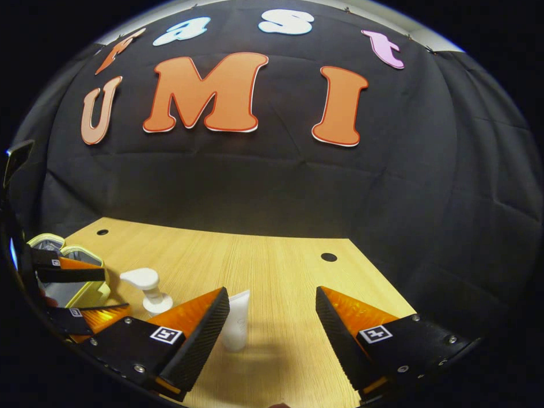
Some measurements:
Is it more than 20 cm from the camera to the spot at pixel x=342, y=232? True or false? True
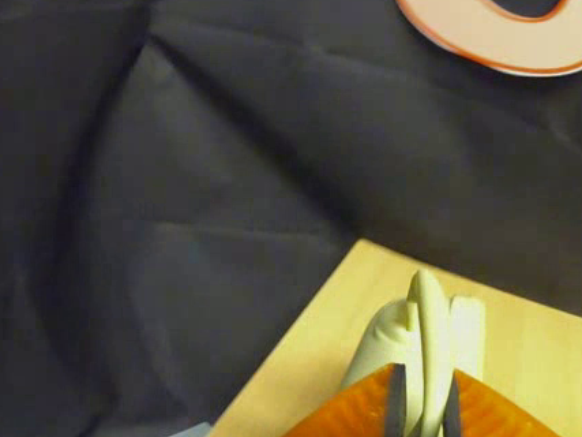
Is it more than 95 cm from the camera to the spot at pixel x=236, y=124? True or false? False
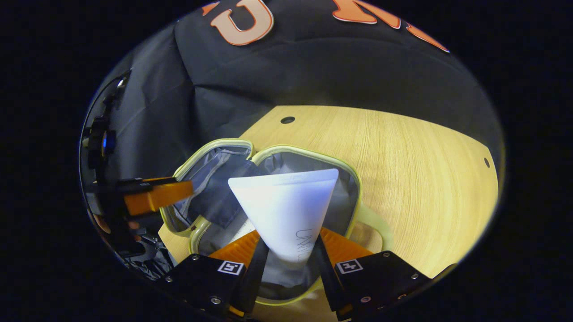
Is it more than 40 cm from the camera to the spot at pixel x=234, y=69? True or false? True
